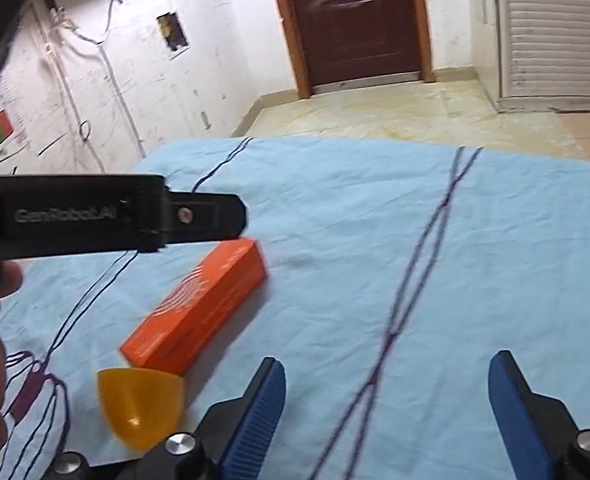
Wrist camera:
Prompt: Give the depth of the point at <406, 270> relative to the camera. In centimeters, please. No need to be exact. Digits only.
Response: 21

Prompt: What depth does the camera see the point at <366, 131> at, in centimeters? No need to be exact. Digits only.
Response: 205

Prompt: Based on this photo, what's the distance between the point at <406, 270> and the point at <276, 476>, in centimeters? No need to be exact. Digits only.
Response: 12

